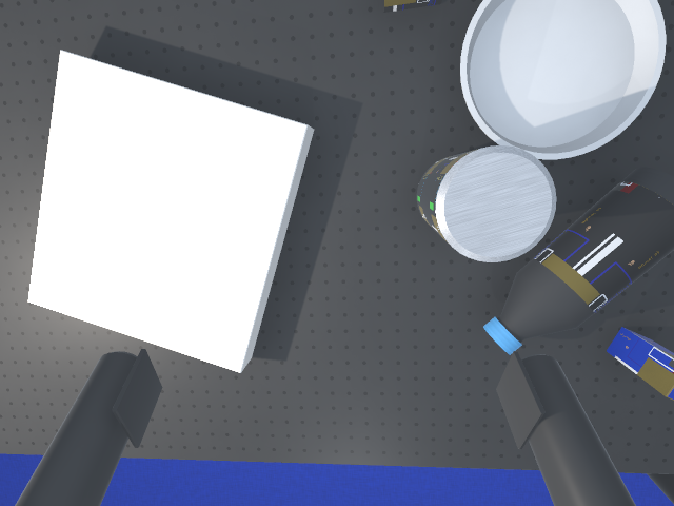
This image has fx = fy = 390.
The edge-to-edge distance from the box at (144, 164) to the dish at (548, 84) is 12.1 centimetres.
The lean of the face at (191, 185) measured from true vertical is 90°.
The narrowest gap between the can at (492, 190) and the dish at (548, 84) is 1.5 centimetres.
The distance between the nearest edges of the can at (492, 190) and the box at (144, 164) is 10.0 centimetres.
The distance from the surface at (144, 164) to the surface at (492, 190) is 27.3 centimetres.
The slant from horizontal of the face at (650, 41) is 71°.
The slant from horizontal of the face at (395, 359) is 0°.
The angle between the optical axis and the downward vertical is 13°.
